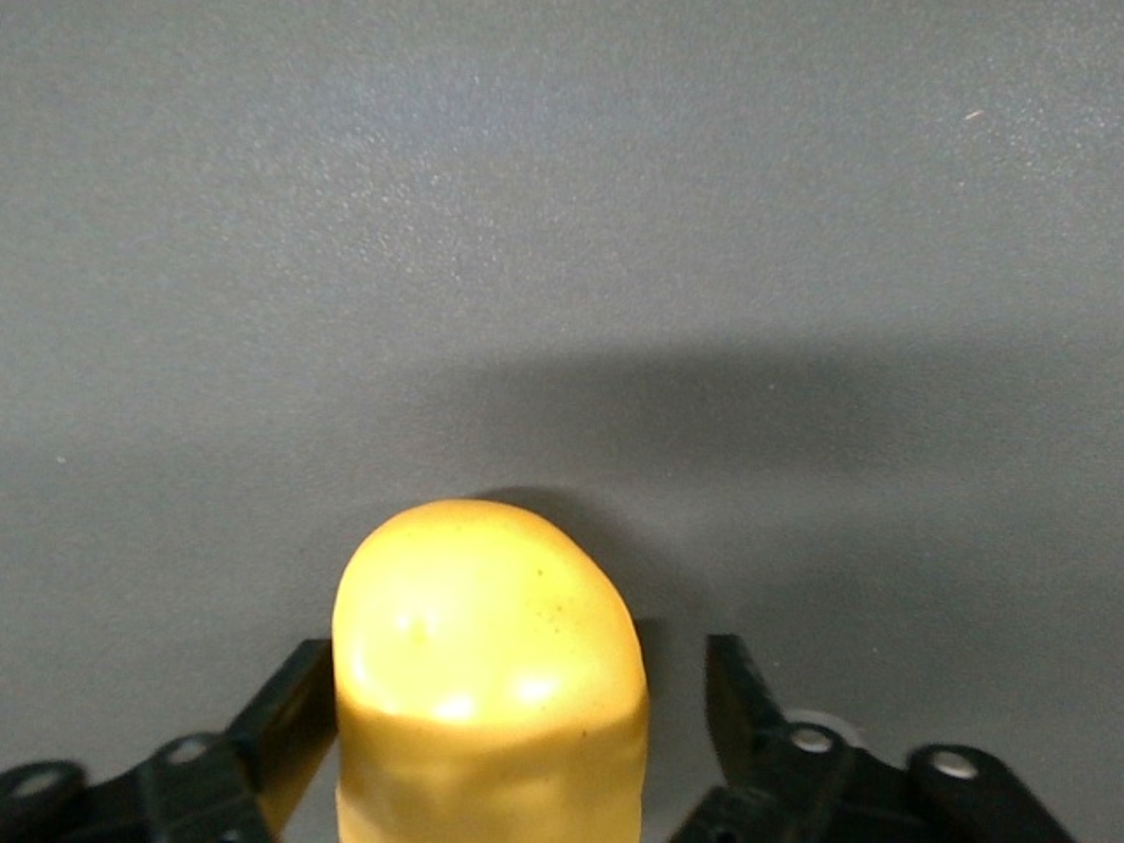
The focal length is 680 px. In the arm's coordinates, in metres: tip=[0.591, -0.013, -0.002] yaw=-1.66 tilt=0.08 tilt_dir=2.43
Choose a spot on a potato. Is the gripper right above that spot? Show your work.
Potato: at (487, 678)
Spot straight below the gripper: (524, 686)
Gap right in the picture ~ -0.001 m
Gap up in the picture ~ 0.026 m
Picture right, in the arm's axes = (cos(yaw), sin(yaw)) = (cos(-1.66), sin(-1.66)) = (-0.089, -0.996)
Picture up, in the arm's axes = (-sin(yaw), cos(yaw)) = (0.996, -0.089)
Move = gap right * picture right + gap up * picture up = -0.001 * (-0.089, -0.996) + 0.026 * (0.996, -0.089) = (0.026, -0.001) m
New position = tip + move = (0.591, -0.013) + (0.026, -0.001) = (0.617, -0.014) m
Distance to move = sqrt(0.026**2 + (-0.001)**2) = 0.026 m
Lined up (within 0.02 m)? 0.026 >= 0.02, so no
